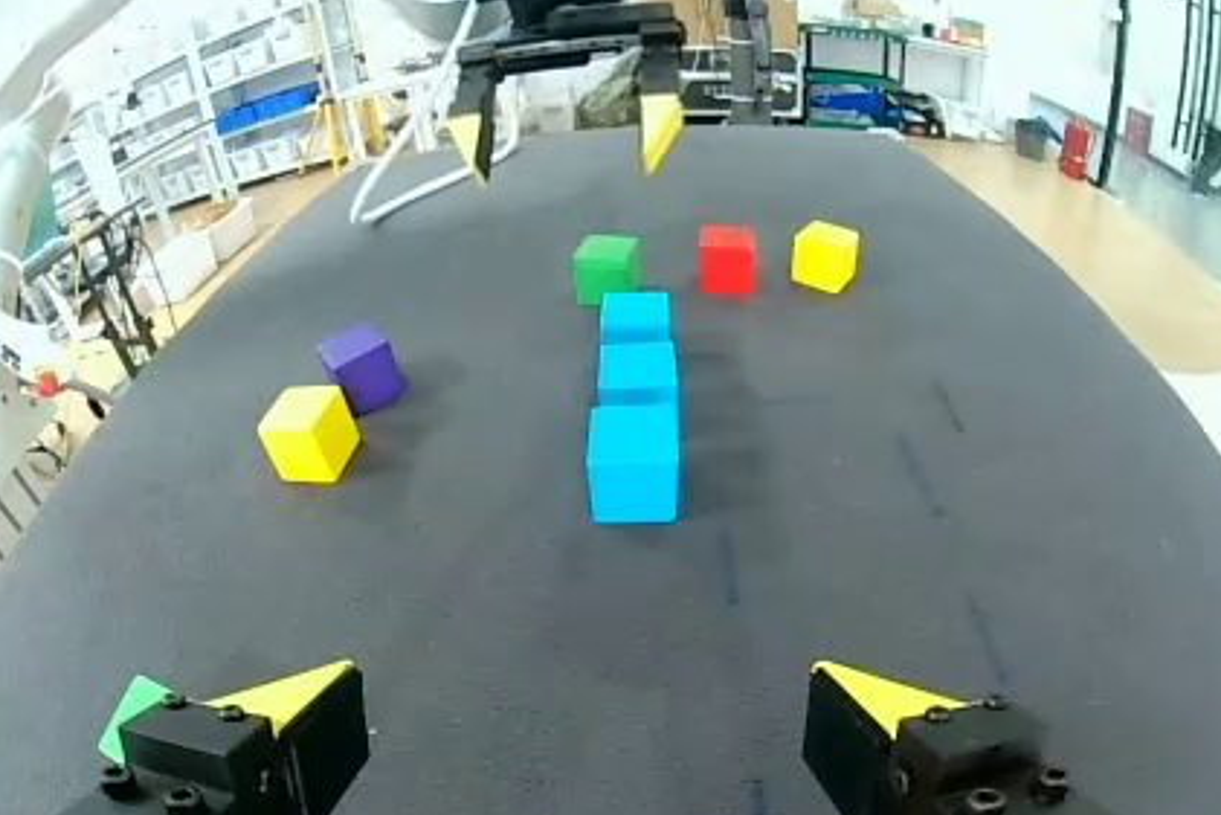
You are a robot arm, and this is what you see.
To get the yellow cube located at x=308, y=433 over to the blue cube located at x=630, y=436, would it have to go right or left in the image?
=> right
To place the blue cube located at x=630, y=436 at the green cube located at x=604, y=259, would a person move it down or up in the picture?
=> up
In the displayed image, does the blue cube located at x=630, y=436 lie down or up relative to the red cube located at x=726, y=247?
=> down
Given the green cube located at x=604, y=259, is the yellow cube located at x=308, y=433 left or right of it in the image?
=> left
To reach the blue cube located at x=630, y=436, which is stationary, would the red cube located at x=726, y=247 move closer to the camera or farther from the camera?
=> closer
To reach the red cube located at x=726, y=247, does the yellow cube located at x=308, y=433 need to go left or right, judging by the image?
=> right
